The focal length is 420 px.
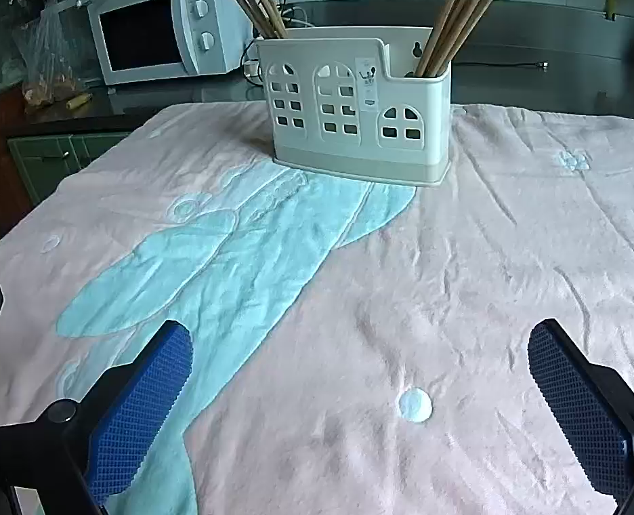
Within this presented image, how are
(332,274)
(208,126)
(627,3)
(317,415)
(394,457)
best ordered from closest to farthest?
(394,457), (317,415), (332,274), (208,126), (627,3)

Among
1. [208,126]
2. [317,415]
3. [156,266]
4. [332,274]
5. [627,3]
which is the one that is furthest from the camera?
[627,3]

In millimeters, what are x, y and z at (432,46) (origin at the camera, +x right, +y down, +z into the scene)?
(90, -166, 291)

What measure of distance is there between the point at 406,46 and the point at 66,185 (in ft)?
1.58

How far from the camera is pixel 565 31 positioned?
31.55 inches

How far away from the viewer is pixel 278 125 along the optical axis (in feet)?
1.43

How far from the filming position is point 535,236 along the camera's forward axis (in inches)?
12.21

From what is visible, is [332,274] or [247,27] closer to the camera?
[332,274]

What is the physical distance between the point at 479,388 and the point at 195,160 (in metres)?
0.42

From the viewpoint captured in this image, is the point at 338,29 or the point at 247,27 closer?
the point at 338,29

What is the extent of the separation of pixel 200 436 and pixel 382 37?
0.38 metres

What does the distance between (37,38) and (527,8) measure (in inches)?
56.20

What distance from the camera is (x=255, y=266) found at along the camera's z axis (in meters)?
0.33

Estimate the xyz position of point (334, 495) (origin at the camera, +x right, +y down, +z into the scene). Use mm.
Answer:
(6, 123, 189)

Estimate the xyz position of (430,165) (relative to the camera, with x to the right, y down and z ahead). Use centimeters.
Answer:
(10.7, -8.7, 37.8)

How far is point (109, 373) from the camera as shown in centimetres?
8.7

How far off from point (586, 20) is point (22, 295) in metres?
1.23

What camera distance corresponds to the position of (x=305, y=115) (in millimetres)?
405

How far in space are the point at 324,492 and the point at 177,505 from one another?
81mm

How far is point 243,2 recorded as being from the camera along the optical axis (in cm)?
34.3

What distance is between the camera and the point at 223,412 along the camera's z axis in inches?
9.34

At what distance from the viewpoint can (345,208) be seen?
1.249 ft

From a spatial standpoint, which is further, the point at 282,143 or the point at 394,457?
the point at 282,143
